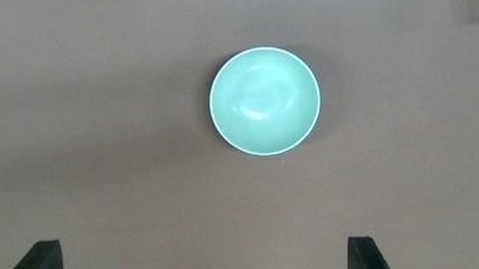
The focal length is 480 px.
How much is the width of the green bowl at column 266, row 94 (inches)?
5.4 inches
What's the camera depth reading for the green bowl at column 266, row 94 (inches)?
24.7 inches
